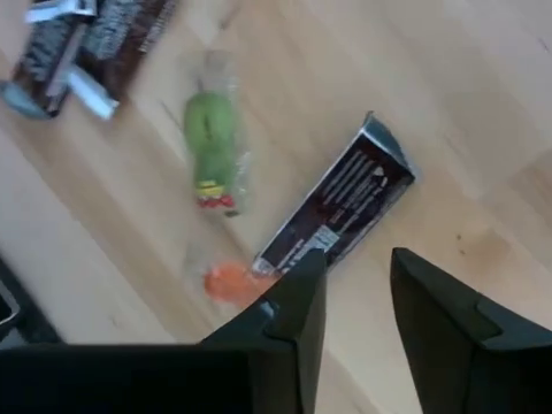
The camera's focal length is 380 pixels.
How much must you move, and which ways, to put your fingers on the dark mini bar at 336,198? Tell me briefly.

The move is 0.008 metres left, 0.006 metres up and 0.042 metres forward.

